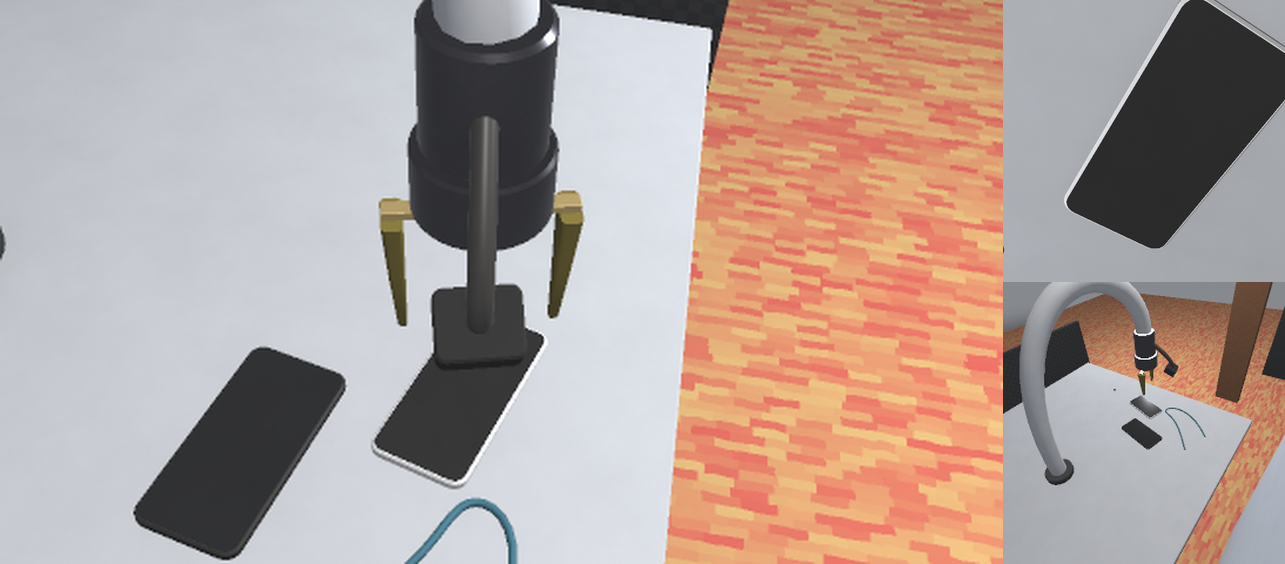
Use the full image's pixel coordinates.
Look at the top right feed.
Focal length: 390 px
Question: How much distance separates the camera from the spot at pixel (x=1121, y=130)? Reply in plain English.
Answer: The distance from the camera to the spot at pixel (x=1121, y=130) is 20.8cm.

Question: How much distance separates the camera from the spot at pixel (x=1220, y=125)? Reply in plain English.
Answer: The distance from the camera to the spot at pixel (x=1220, y=125) is 20.1cm.

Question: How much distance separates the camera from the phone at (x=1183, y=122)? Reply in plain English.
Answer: The distance from the camera to the phone at (x=1183, y=122) is 20.2cm.

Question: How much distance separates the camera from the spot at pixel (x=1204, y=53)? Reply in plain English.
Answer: The distance from the camera to the spot at pixel (x=1204, y=53) is 18.3cm.

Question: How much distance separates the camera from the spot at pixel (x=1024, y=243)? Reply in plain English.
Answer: The distance from the camera to the spot at pixel (x=1024, y=243) is 26.9cm.

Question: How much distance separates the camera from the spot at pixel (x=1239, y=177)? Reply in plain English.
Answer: The distance from the camera to the spot at pixel (x=1239, y=177) is 22.5cm.

